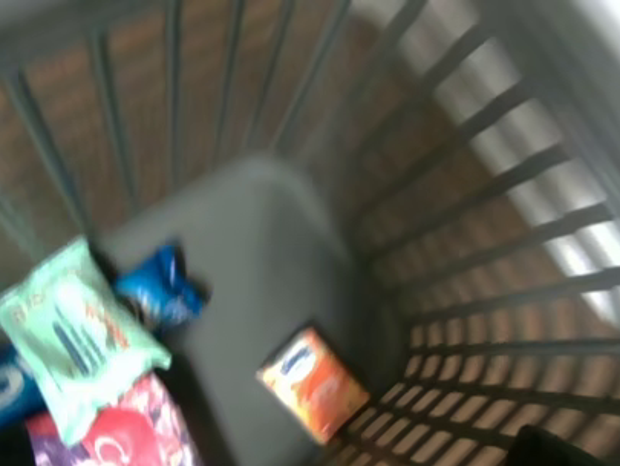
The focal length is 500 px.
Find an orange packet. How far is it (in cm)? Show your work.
Location: (310, 380)
Edges: (282, 350), (346, 418)
Apparent size = √((346 - 282)² + (418 - 350)²) = 93 px
Real size ≈ 7.1 cm
Depth = focal length · real size / apparent size = 500 · 7.1 / 93 = 38.2 cm
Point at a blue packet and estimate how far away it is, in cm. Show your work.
Location: (159, 293)
Edges: (142, 262), (186, 321)
Apparent size = √((186 - 142)² + (321 - 262)²) = 74 px
Real size ≈ 5.4 cm
Depth = focal length · real size / apparent size = 500 · 5.4 / 74 = 36.5 cm
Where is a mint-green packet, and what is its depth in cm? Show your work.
Location: (88, 350)
Edges: (33, 372), (122, 306)
Apparent size = √((122 - 33)² + (372 - 306)²) = 111 px
Real size ≈ 6.8 cm
Depth = focal length · real size / apparent size = 500 · 6.8 / 111 = 30.6 cm
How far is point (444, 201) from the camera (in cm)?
30.2
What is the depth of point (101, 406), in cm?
30.9
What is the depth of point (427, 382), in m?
0.368
